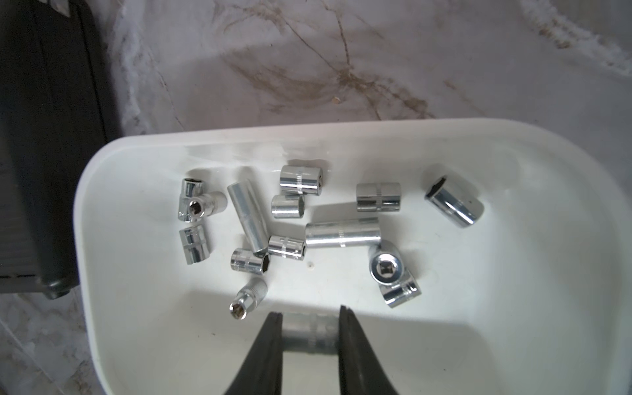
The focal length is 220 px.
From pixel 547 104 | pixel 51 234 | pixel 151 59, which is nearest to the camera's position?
pixel 547 104

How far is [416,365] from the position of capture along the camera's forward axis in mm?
152

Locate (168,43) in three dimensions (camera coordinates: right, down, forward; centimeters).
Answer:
(-11.1, -11.0, 17.2)

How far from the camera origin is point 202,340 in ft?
0.604

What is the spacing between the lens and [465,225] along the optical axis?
4.82 inches

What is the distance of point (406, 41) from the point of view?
0.134m

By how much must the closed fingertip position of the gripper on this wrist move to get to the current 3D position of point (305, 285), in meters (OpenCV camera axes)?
(-0.005, 0.012, 0.070)

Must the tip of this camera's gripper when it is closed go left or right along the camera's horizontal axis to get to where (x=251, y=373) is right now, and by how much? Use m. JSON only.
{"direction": "left", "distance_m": 0.017}

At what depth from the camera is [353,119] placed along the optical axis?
14.6 centimetres

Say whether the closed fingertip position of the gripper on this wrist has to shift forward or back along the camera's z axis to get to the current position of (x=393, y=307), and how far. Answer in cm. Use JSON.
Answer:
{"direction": "forward", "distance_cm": 4.4}

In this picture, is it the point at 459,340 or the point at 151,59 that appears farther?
the point at 151,59

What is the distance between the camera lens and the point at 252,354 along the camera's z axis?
6.9 centimetres

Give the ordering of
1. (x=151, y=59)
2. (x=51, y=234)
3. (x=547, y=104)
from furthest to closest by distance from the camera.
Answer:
(x=151, y=59) → (x=51, y=234) → (x=547, y=104)

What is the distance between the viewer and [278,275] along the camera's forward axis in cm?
17.0

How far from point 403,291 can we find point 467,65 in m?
0.129

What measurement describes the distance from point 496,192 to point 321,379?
6.23 inches

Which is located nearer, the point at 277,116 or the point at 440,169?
the point at 440,169

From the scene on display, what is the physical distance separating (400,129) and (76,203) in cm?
17.0

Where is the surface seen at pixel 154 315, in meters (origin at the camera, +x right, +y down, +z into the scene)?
(-0.117, 0.083, 0.165)

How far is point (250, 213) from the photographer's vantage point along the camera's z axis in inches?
6.18

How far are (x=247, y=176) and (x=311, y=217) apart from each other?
0.055 meters

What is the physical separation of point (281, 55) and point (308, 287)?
6.13 inches

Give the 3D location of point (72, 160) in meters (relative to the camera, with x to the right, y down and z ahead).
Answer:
(-0.168, -0.023, 0.155)

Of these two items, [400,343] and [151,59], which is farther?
[151,59]

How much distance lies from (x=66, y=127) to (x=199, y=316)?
0.538 feet

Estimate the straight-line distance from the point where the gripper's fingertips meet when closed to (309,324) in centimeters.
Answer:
1.0

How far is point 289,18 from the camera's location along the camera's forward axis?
148mm
